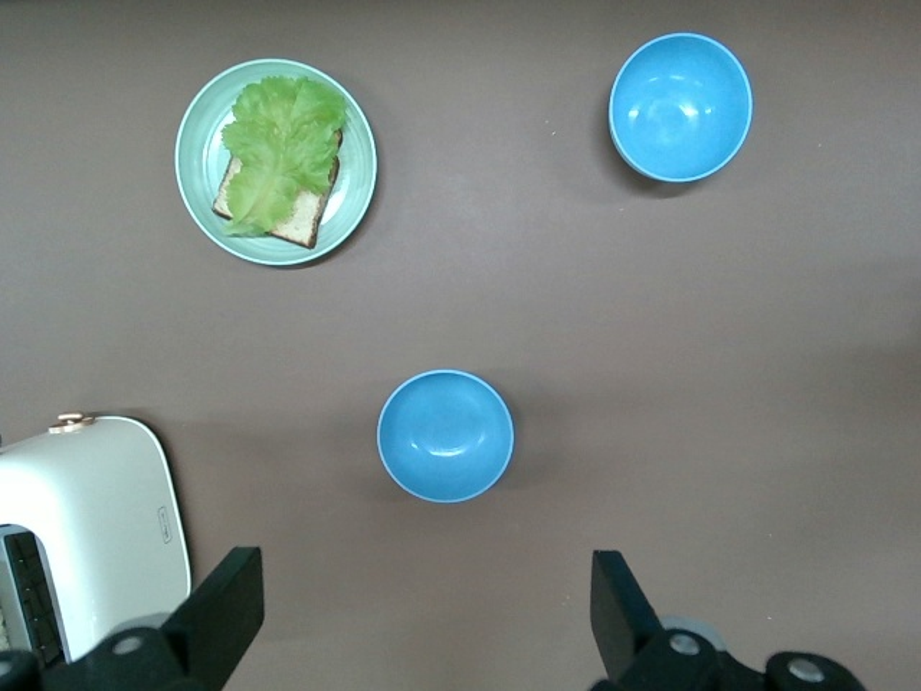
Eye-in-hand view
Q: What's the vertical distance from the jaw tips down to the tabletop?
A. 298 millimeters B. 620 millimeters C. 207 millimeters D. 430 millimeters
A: D.
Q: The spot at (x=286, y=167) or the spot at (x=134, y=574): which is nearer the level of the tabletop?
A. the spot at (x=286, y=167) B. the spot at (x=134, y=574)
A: A.
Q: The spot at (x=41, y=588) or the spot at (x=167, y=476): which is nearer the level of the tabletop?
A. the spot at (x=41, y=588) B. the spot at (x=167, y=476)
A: B.
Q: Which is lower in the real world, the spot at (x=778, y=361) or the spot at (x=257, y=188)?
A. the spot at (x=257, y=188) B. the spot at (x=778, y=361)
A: B.
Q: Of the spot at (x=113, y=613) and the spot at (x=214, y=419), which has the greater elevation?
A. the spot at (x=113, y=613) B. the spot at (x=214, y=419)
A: A.
